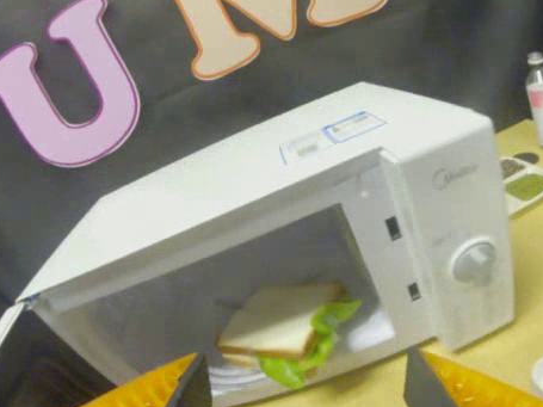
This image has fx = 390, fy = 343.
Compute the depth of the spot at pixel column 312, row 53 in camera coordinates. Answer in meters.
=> Roughly 0.588 m from the viewpoint.
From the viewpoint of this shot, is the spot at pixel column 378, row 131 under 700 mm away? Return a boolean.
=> true
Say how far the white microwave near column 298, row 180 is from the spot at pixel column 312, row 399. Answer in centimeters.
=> Roughly 27.0 cm.
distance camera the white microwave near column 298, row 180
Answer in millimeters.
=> 262 mm from the camera.
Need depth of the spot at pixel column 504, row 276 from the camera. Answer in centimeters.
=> About 28.3 cm.
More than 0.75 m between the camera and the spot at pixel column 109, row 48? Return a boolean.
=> false
